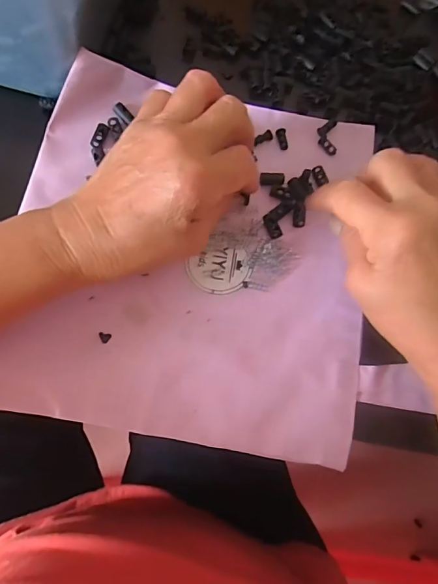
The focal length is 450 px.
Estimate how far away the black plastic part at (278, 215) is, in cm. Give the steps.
Edge pixels: (288, 200), (271, 238)
True size ≈ 3.1 cm
Apparent size = √((288 − 271)² + (238 − 200)²) = 42 px
Distance from the camera = focal length × true size ÷ apparent size = 450 × 3.1 ÷ 42 = 33.2 cm
